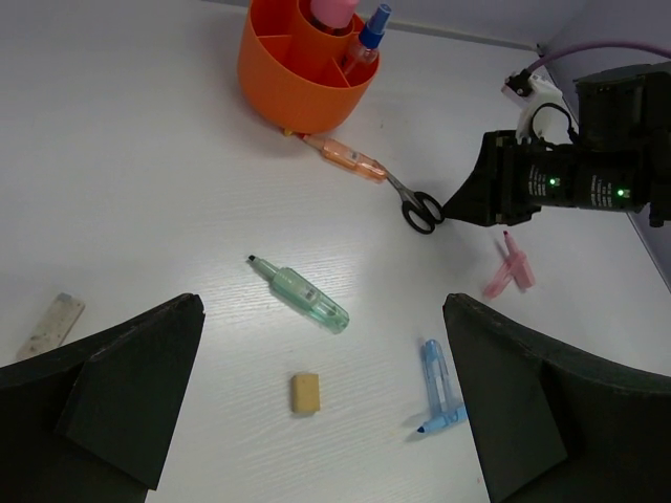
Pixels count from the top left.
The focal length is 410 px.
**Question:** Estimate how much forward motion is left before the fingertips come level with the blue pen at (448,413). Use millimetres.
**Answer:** roughly 53 millimetres

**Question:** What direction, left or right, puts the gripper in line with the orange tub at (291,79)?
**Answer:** left

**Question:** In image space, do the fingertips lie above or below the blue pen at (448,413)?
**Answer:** above

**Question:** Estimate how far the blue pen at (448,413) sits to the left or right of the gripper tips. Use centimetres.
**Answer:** 11.5 centimetres to the right

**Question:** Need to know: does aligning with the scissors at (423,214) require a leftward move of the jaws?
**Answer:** no

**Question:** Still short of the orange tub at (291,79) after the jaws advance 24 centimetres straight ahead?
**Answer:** yes

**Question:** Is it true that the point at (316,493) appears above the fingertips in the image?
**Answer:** no

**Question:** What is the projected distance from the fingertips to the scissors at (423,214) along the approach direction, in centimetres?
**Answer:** roughly 28.4 centimetres

